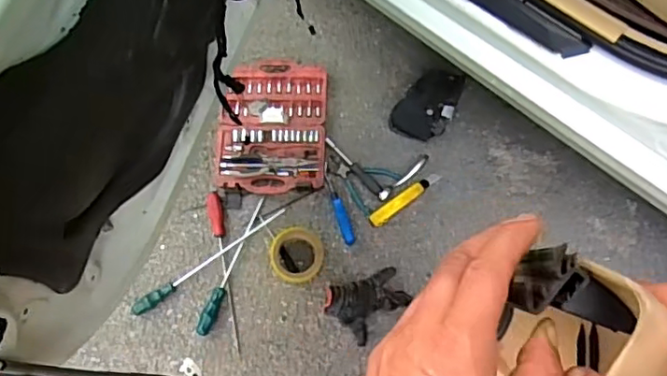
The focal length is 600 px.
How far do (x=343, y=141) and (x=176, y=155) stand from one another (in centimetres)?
49.3

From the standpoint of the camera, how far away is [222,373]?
1.202 metres

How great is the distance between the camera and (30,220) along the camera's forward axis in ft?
1.929

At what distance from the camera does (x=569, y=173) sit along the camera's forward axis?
1266mm

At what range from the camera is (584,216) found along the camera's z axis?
1247mm

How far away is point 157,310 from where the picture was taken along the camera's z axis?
122.1 centimetres

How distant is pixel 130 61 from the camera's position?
0.639 m

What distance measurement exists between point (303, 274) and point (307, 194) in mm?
168

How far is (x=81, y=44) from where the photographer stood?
1.916 feet

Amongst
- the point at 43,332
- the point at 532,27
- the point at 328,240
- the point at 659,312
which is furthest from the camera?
the point at 328,240

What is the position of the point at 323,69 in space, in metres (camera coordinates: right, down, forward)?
(-0.022, -0.260, 1.329)

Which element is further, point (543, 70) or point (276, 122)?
point (276, 122)

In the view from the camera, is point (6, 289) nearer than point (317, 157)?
Yes

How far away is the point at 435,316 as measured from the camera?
29.1 centimetres

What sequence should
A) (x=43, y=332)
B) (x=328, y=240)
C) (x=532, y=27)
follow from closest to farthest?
(x=43, y=332) → (x=532, y=27) → (x=328, y=240)

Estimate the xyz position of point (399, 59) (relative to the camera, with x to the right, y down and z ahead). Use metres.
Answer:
(0.146, -0.285, 1.341)

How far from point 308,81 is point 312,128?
10.9cm

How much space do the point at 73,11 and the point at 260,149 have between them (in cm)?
70.2

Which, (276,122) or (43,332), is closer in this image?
(43,332)

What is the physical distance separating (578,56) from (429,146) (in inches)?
14.87

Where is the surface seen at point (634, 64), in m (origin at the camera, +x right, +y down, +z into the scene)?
(0.471, -0.193, 0.944)

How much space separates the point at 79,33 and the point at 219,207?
0.708m

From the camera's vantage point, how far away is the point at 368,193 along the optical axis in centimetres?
127.1
